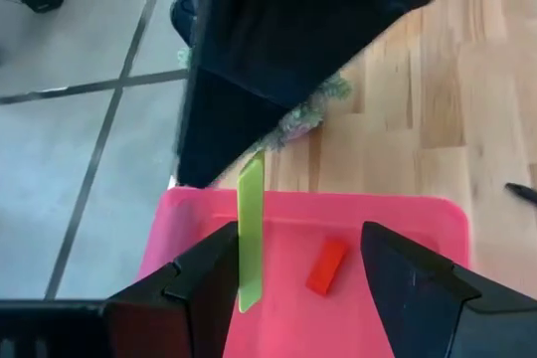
fingertips to the red eraser @ x=334, y=248 along approach axis: 155 millimetres
left/right shift for the red eraser @ x=334, y=248: 40 millimetres to the right
pre-approach TCP alignment for the green eraser @ x=253, y=172: 17 millimetres to the left, 26 millimetres up
